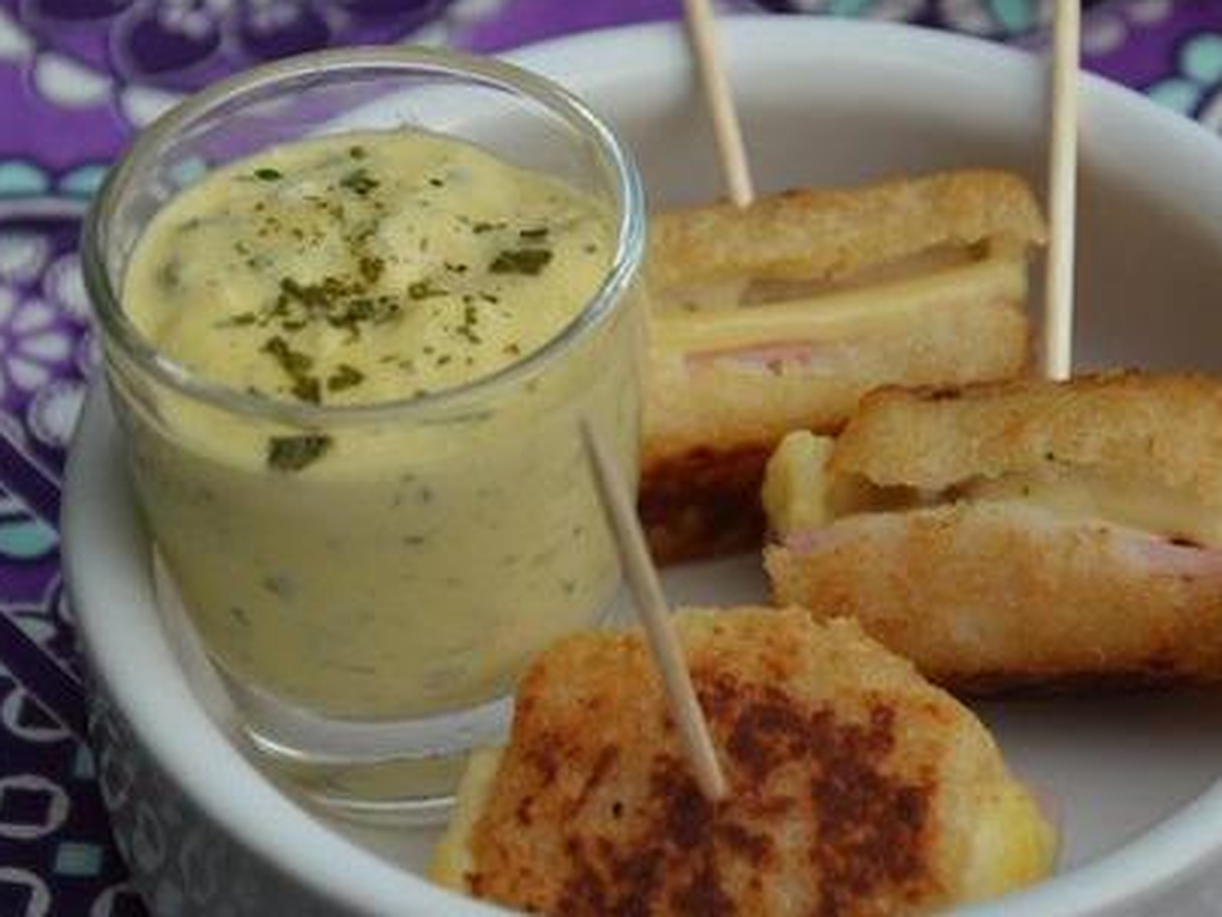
how far is it the fried mini sandwich @ (1063, 531) to the toasted bread slice @ (790, 779)
Report lengths in inches. 1.7 inches
What is the real-world size of the toasted bread slice @ (790, 779) at its longest? Report lengths in inches. 2.2 inches
From the yellow cheese @ (1072, 500), how far is the clear glass cup @ (409, 485)? Report lengths in inches. 3.0 inches
Could a parallel gripper set to 1 inch close around the clear glass cup @ (409, 485)? (Y/N) N
Compute the real length of the clear glass cup @ (409, 485). Report lengths in inches. 3.0 inches
From where this photo was taken, how far away is the fried mini sandwich @ (1063, 531)? Report lengths in inches. 18.5 inches
